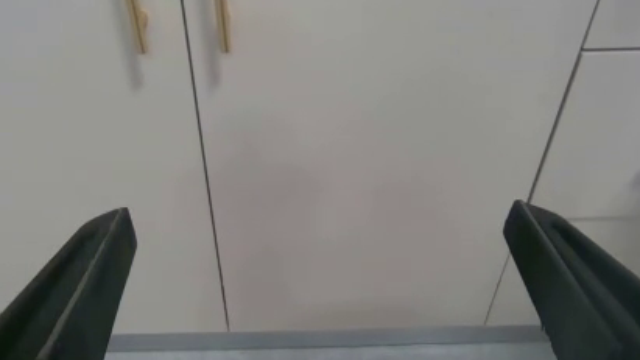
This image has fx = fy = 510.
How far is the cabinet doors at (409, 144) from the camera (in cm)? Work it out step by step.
Physical size ≈ 38.3 cm
Endpoints: (206, 144), (542, 144)
Apparent size = 542 − 206 = 336 px
Depth = focal length × physical size ÷ apparent size = 510 × 38.3 ÷ 336 = 58.1 cm
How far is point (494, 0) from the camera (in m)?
0.473
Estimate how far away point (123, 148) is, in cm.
56.4
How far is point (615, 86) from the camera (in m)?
0.532
